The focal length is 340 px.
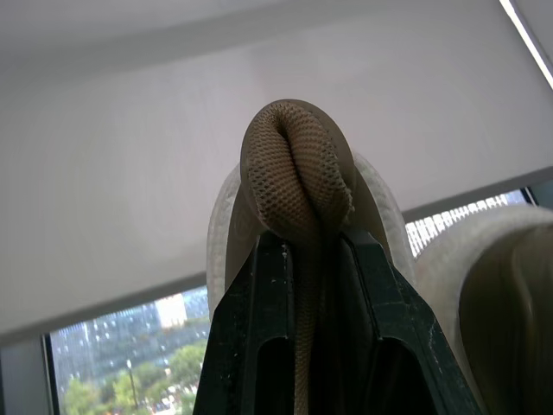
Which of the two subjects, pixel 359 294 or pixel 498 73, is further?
pixel 498 73

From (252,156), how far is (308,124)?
0.015 meters

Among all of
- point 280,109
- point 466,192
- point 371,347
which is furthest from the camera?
point 466,192

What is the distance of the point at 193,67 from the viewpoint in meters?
0.827

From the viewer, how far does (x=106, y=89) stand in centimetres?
80.6

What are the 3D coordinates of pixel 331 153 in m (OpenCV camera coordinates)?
(0.012, -0.012, 0.077)

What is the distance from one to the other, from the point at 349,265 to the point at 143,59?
0.909 m

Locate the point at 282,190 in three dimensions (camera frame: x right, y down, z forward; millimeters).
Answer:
(1, -4, 76)

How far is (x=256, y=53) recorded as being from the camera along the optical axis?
0.843 metres

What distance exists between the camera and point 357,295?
6.7cm

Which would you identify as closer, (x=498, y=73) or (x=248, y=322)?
(x=248, y=322)

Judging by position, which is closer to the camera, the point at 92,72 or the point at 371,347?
the point at 371,347

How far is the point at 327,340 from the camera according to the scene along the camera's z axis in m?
0.085

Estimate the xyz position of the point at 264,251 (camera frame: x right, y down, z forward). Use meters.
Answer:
(-0.003, 0.010, 0.075)

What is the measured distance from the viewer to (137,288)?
706 millimetres

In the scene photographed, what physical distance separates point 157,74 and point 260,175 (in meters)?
0.856

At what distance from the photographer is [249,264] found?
74 mm

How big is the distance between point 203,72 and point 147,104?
6.12 inches

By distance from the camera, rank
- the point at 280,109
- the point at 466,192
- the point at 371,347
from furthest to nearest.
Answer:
the point at 466,192
the point at 280,109
the point at 371,347

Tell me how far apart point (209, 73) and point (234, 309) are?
0.851 metres

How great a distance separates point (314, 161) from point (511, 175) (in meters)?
0.937

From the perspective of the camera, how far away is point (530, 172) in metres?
0.828

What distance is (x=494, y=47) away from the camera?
89.0 centimetres
